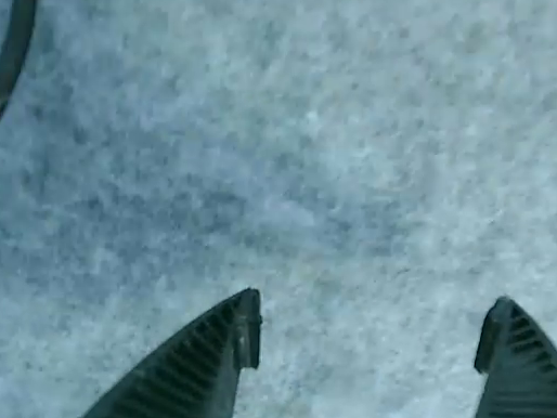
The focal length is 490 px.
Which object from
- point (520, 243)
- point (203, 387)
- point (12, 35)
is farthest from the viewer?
point (520, 243)

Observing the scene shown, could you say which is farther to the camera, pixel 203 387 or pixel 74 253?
pixel 74 253

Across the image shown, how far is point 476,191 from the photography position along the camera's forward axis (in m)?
0.146

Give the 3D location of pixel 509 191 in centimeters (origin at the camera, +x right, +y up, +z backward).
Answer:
(7.1, 0.5, -14.7)

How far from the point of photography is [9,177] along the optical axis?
0.451 feet

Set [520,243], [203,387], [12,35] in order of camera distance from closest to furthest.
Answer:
1. [203,387]
2. [12,35]
3. [520,243]

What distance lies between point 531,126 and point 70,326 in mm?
147

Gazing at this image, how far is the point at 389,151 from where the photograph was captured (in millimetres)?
143

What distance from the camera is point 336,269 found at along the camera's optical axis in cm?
14.5

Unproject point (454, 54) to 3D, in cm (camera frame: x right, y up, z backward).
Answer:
(5.2, 4.6, -14.3)

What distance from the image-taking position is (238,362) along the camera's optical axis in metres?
0.111

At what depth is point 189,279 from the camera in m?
0.142

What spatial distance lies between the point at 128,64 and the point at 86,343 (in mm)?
79

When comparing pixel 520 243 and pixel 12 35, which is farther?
pixel 520 243

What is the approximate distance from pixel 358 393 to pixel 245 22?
114 mm

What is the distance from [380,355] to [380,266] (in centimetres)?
2.7

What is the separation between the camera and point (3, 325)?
0.457 ft

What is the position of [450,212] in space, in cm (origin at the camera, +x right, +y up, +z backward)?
(5.2, -0.1, -14.6)

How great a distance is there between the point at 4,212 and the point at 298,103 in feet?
0.284

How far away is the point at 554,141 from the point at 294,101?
0.081m

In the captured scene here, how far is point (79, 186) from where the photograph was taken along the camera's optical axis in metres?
0.138

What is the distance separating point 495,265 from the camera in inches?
5.82

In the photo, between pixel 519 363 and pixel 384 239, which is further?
pixel 384 239
